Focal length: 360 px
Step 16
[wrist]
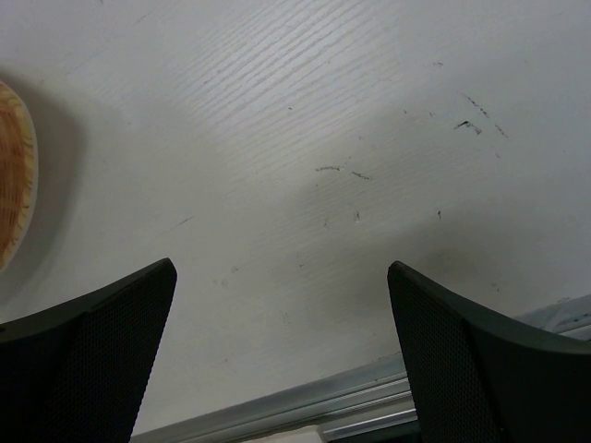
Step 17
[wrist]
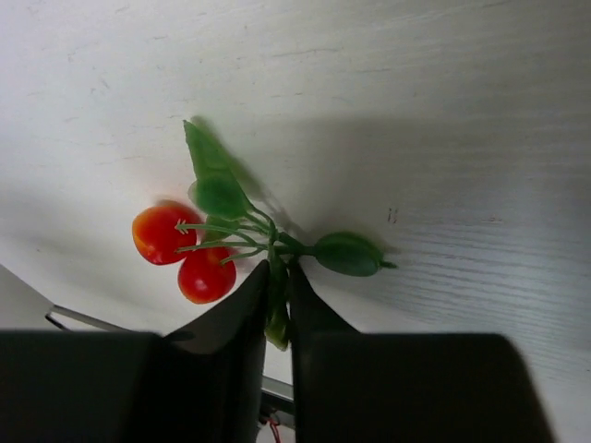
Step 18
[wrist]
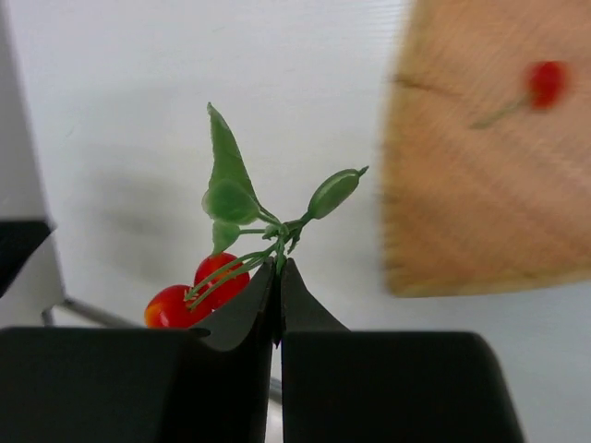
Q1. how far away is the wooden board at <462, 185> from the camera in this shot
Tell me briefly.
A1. In this image, the depth of the wooden board at <462, 185> is roughly 22.9 centimetres.

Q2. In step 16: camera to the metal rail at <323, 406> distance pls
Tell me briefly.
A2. Seen from the camera, the metal rail at <323, 406> lies at a depth of 28.7 centimetres.

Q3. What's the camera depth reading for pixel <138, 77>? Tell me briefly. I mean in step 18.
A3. The estimated depth of pixel <138, 77> from the camera is 35.6 centimetres.

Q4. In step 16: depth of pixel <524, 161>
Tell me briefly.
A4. Pixel <524, 161> sits 20.5 centimetres from the camera.

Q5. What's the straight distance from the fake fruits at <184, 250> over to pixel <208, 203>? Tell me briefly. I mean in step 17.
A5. The real-world distance between the fake fruits at <184, 250> and pixel <208, 203> is approximately 3.8 centimetres.

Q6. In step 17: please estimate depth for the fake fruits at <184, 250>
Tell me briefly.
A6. The range from the camera to the fake fruits at <184, 250> is 14.3 centimetres.

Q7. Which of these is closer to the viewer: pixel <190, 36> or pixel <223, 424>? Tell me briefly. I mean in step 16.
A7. Looking at pixel <190, 36> and pixel <223, 424>, what sits nearer the lens is pixel <190, 36>.

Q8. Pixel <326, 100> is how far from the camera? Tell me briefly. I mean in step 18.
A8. From where the picture was taken, pixel <326, 100> is about 27.3 centimetres away.

